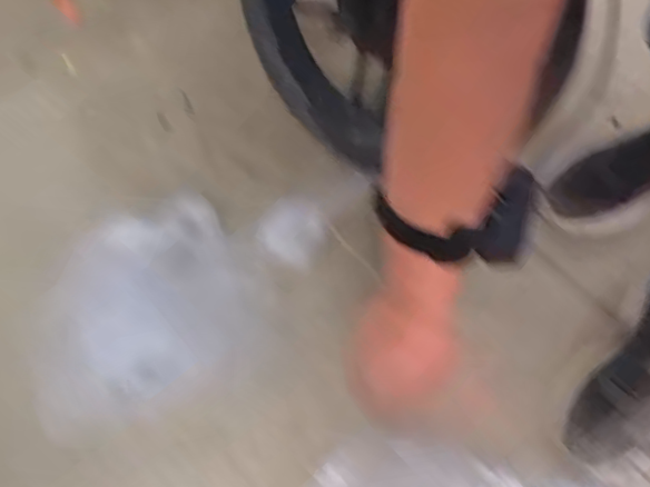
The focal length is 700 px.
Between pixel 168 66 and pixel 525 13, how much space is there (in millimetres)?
694

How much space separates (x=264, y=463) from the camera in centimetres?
66.8

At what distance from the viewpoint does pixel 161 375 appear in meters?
0.676

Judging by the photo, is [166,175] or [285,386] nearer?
[285,386]

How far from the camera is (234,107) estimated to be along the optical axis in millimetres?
1004

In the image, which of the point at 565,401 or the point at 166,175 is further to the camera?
the point at 166,175

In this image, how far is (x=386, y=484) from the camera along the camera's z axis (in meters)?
0.546

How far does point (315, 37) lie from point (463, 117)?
43.9 centimetres

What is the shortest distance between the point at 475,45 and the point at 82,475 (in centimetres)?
51.3

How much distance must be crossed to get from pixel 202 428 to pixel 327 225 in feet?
0.792

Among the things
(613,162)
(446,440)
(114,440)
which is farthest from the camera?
(613,162)

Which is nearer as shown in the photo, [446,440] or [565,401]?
[446,440]

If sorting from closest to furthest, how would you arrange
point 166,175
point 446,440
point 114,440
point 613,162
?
point 446,440 < point 114,440 < point 613,162 < point 166,175

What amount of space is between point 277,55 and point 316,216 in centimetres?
18.9

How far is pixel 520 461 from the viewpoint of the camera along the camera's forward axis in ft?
2.020

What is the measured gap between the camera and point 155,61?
0.940 meters

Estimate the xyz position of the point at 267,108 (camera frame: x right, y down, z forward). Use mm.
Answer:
(-83, -197, 1028)

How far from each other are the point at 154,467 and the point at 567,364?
1.331 ft

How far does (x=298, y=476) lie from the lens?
66.5 centimetres

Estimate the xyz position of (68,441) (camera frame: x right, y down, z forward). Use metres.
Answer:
(-0.229, 0.177, 0.643)

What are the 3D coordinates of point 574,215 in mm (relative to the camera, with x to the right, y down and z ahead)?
(280, -32, 773)

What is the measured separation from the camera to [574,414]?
0.635 m

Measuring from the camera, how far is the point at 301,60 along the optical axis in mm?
798
